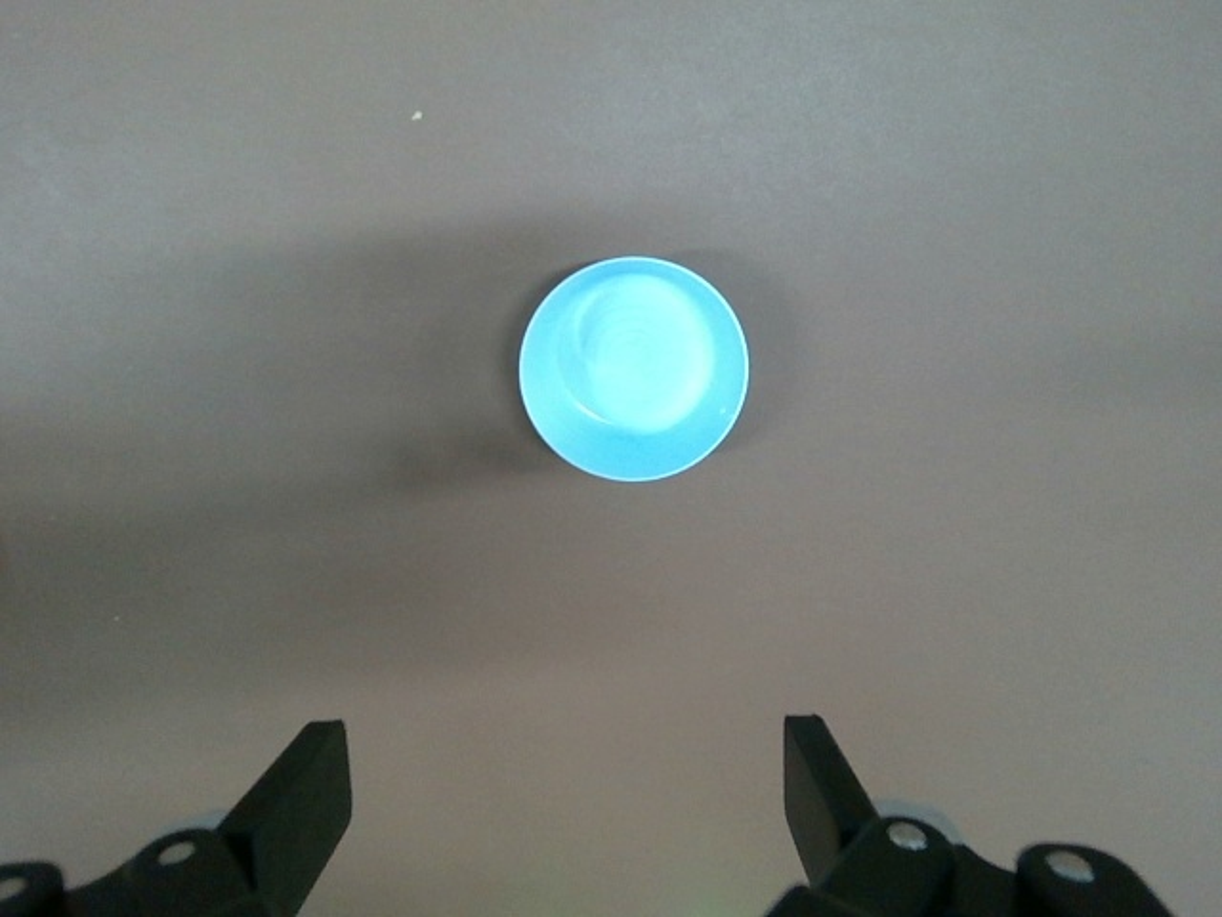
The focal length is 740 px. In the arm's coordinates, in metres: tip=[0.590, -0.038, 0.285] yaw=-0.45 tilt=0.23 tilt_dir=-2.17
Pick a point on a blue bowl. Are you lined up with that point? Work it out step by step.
Blue bowl: at (634, 369)
Going straight down, the gripper lands at: (608, 396)
Gap right in the image ≈ 0.015 m
Gap up in the image ≈ 0.016 m
Image right, in the arm's axes = (cos(yaw), sin(yaw)) = (cos(-0.45), sin(-0.45)) = (0.900, -0.435)
Image up, in the arm's axes = (-sin(yaw), cos(yaw)) = (0.435, 0.900)
Move = gap right × image right + gap up × image up = 0.015 × (0.900, -0.435) + 0.016 × (0.435, 0.900) = (0.020, 0.008) m
Target = tip + move = (0.590, -0.038) + (0.020, 0.008) = (0.610, -0.030) m
Length of the move = √(0.020² + 0.008²) = 0.022 m
Lined up (within 0.02 m)? 0.022 ≥ 0.02, so no
